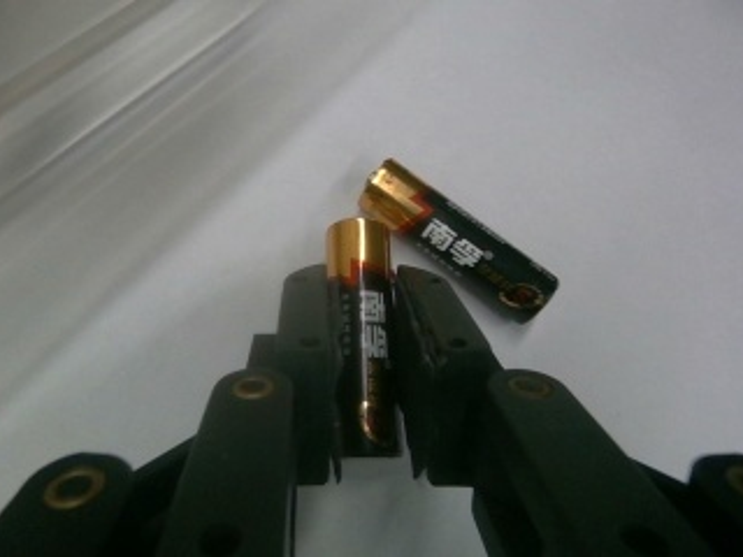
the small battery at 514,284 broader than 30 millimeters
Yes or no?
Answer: no
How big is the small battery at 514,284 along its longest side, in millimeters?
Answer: 49 millimeters
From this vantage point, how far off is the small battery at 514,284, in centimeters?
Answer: 11.3 centimeters
